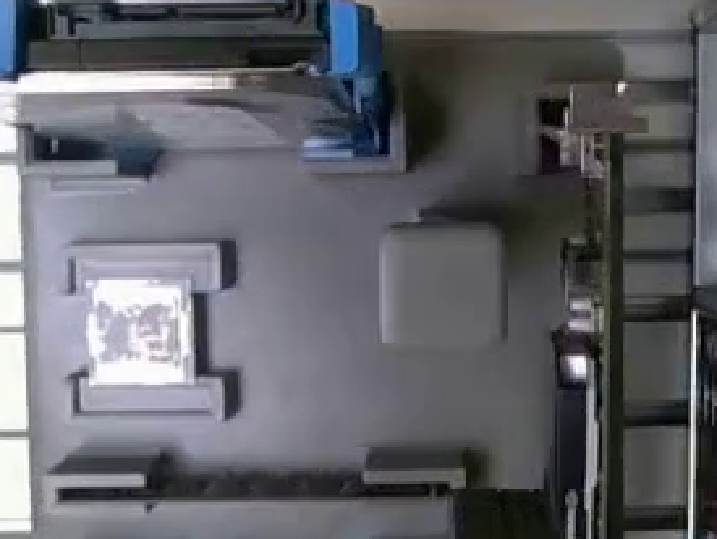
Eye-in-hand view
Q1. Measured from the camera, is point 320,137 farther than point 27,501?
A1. Nope.

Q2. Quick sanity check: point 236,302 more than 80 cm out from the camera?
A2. Nope.

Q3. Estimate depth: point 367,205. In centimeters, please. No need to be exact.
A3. Approx. 37 cm.

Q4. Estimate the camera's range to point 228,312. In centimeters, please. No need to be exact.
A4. Approx. 37 cm.

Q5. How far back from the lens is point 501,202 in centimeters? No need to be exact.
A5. Approx. 37 cm.

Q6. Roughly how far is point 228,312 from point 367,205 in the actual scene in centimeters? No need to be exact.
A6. Approx. 6 cm.

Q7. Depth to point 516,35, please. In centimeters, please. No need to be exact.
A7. Approx. 37 cm.

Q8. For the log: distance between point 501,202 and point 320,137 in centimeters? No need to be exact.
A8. Approx. 8 cm.

